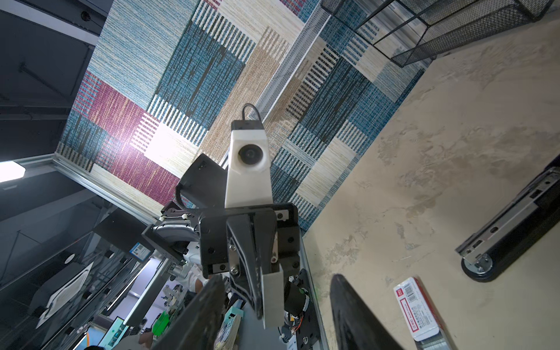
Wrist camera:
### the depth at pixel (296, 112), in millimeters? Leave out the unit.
718

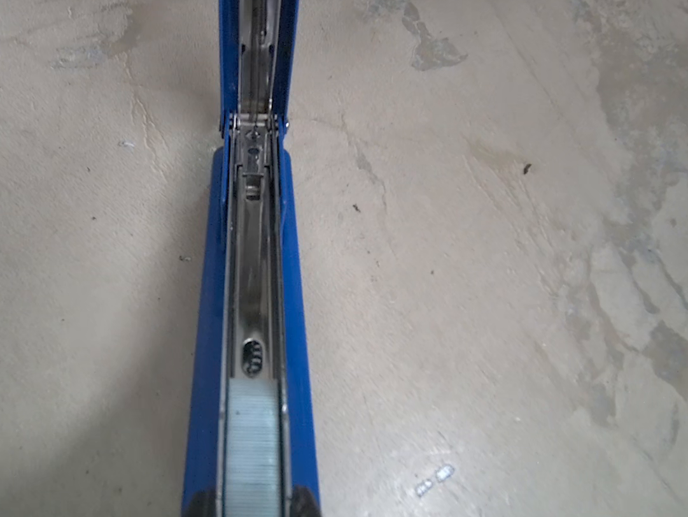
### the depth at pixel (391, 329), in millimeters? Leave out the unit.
176

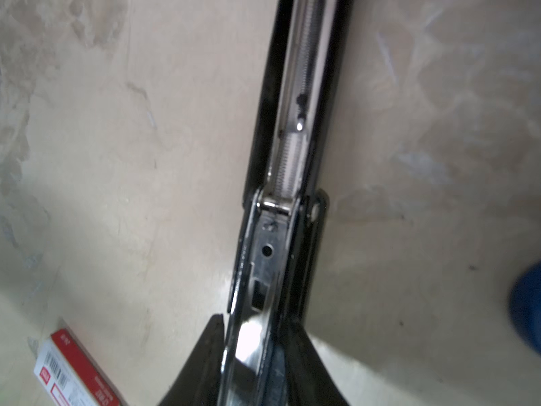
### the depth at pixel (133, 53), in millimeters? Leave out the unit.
122

